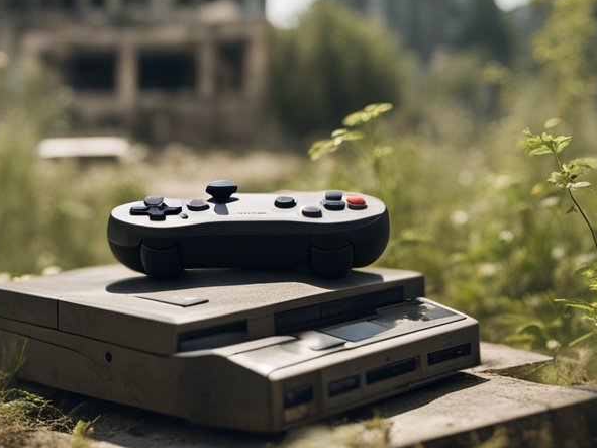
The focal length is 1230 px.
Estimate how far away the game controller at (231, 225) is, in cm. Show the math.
Opposite edges: (107, 230), (390, 230)
Actual span: about 15.1 cm
Span in the image = 390 - 107 = 283 px
Depth = focal length * actual span / span in the image = 1230 * 15.1 / 283 = 65.6 cm
